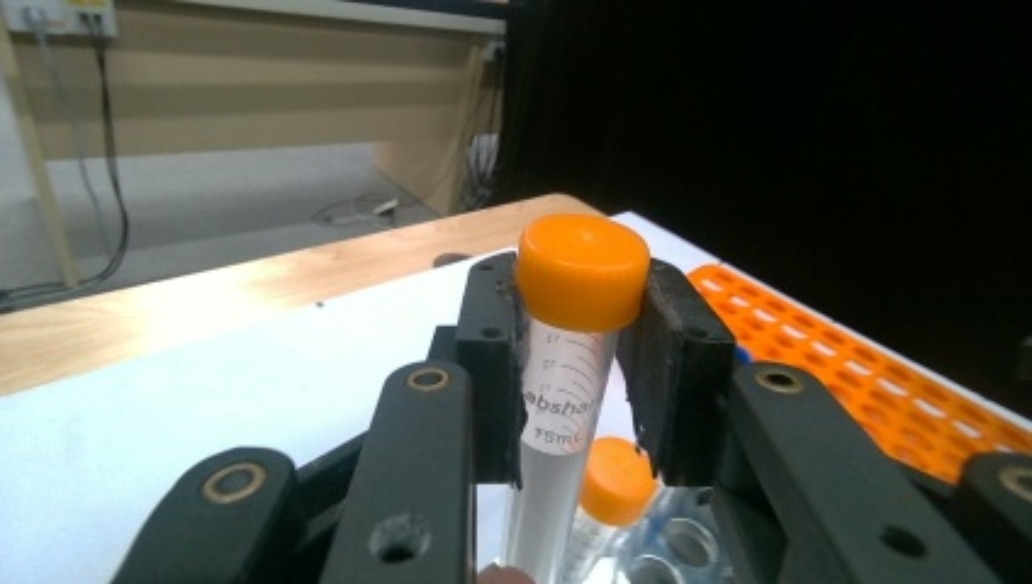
[request] Quick one: the orange cap at (x=582, y=261) wider than 6 cm?
[reply] No
[request] To put the orange rack at (x=933, y=424) where the orange cap at (x=582, y=261) is, should it go right or left in the photo?
[reply] Left
[request] Vertically in the frame, which direction is the orange cap at (x=582, y=261) from the orange rack at (x=933, y=424): down or up?
[reply] Up
[request] Imagine the robot picked up the orange cap at (x=582, y=261) and placed it at the orange rack at (x=933, y=424). Would it have moved the object closer to the camera or farther from the camera?
[reply] Farther
